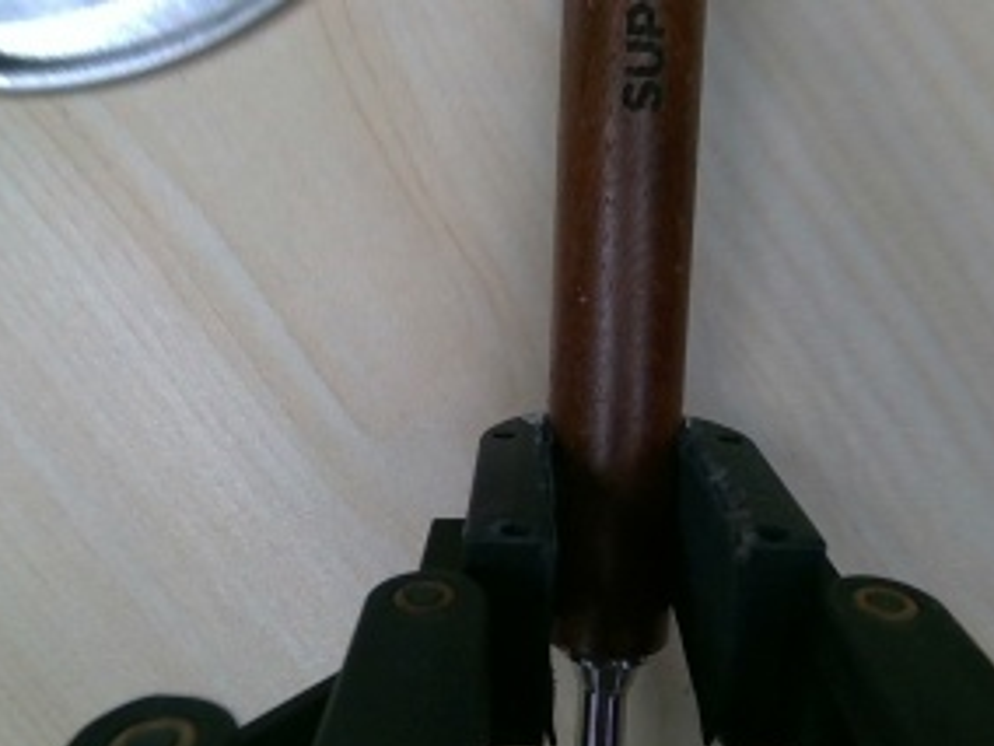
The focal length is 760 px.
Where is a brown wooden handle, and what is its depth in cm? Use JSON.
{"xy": [631, 40], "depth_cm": 7.8}
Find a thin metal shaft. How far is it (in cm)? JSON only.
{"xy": [603, 674], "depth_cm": 9.0}
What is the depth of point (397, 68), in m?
0.117
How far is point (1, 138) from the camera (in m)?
0.116
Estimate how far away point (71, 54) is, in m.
0.114
